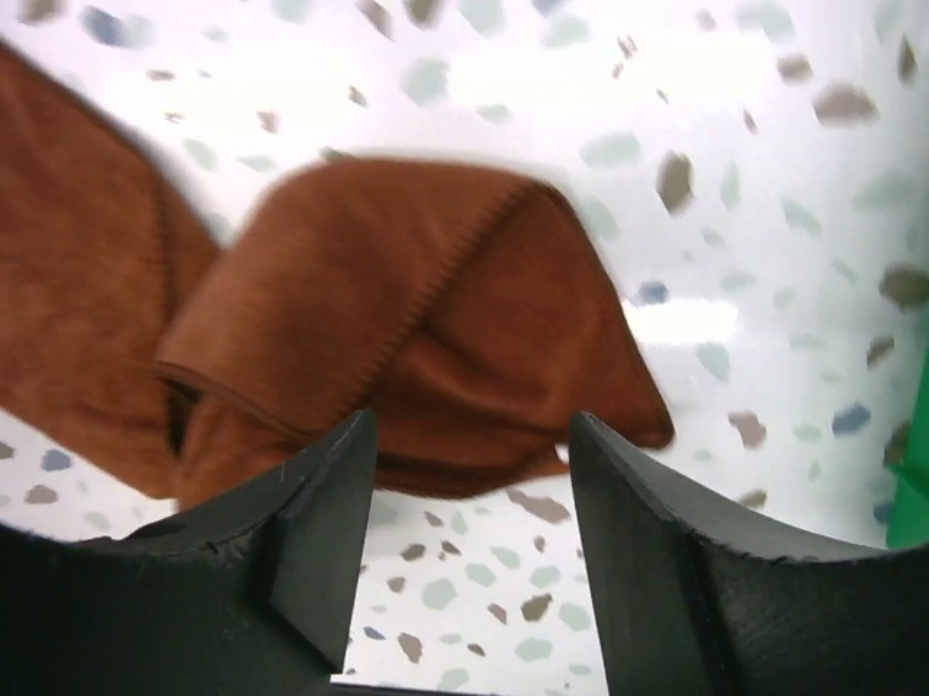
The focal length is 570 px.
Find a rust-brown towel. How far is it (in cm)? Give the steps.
Location: (437, 296)
Edges: (169, 334), (625, 322)
Size in the image = sqrt((625 - 169)^2 + (334 - 322)^2) = 456 px
Physical size ≈ 17.0 cm
Depth = focal length * physical size / size in the image = 570 * 17.0 / 456 = 21.2 cm
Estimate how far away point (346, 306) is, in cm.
20.5
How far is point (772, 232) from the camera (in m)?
0.214
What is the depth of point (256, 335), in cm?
19.1
